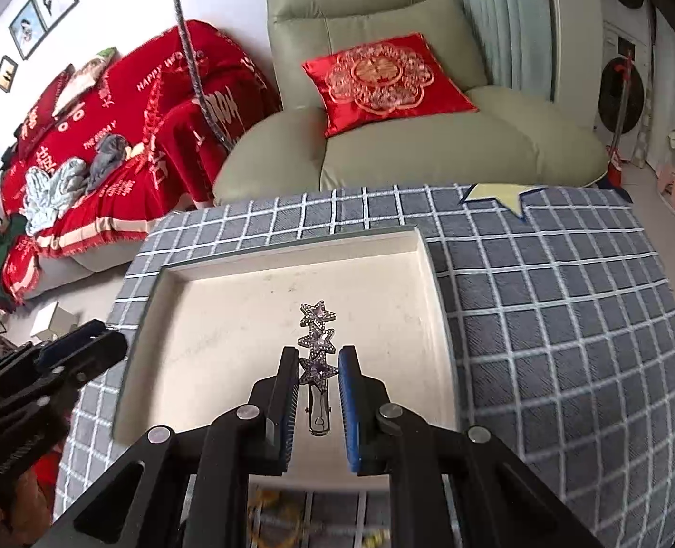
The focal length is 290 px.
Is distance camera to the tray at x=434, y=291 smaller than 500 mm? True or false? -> True.
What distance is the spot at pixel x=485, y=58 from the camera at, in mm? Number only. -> 794
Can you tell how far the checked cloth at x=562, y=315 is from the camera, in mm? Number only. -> 209
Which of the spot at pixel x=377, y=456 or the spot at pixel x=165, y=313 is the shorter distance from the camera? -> spot at pixel x=377, y=456
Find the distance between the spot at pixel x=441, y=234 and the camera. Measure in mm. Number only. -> 293
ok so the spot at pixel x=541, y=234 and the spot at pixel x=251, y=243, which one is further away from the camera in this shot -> spot at pixel x=251, y=243
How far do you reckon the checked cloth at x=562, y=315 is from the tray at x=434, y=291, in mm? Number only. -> 134
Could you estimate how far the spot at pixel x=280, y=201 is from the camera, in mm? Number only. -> 379
